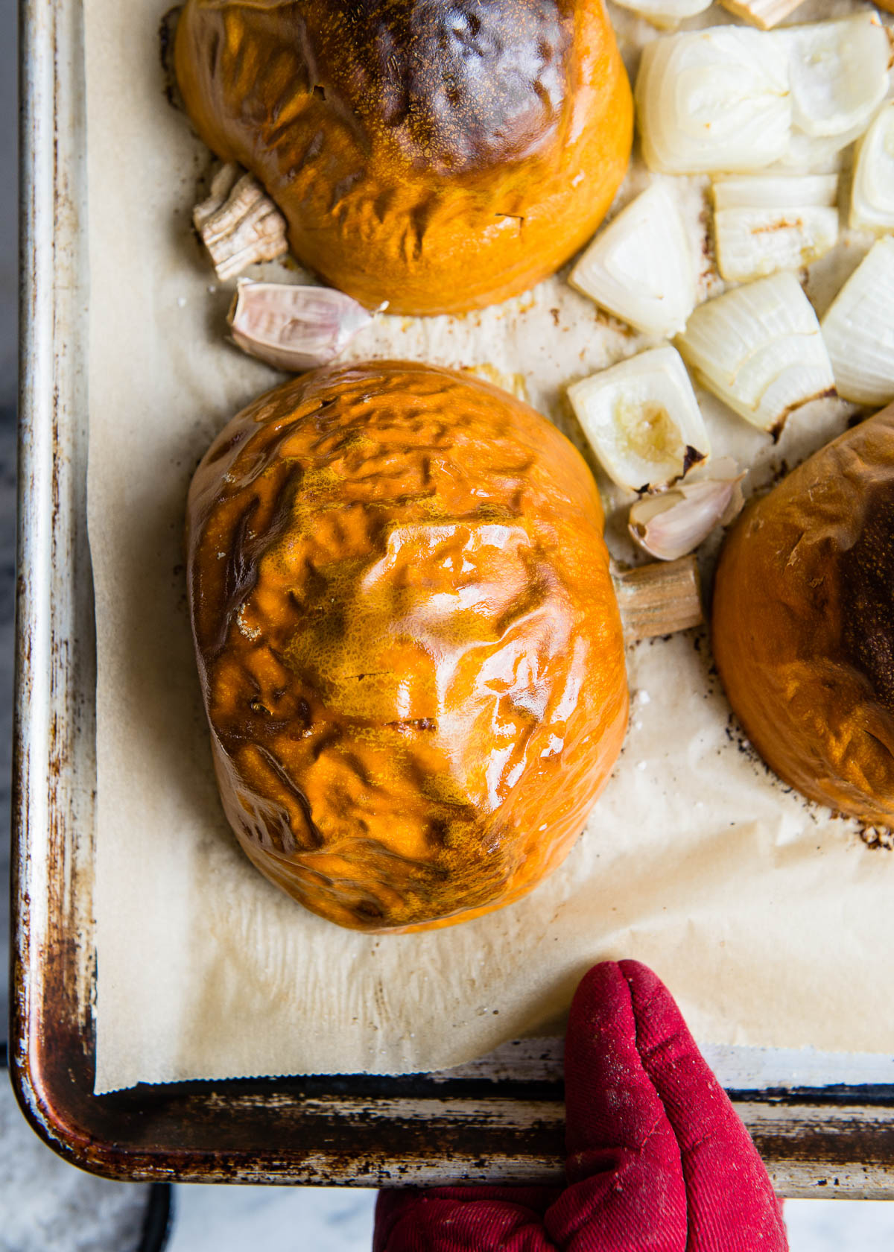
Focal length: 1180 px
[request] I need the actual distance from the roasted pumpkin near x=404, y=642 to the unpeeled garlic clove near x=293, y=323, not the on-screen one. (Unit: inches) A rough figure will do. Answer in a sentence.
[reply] It's about 5 inches.
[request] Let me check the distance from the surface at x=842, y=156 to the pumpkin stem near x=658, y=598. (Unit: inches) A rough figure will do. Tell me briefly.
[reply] About 5 inches apart.
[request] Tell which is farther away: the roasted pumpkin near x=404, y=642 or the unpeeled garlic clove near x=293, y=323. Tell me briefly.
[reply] The unpeeled garlic clove.
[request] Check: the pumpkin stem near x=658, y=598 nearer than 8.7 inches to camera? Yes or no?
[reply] no
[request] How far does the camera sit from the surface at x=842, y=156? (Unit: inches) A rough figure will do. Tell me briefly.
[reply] Roughly 13 inches.
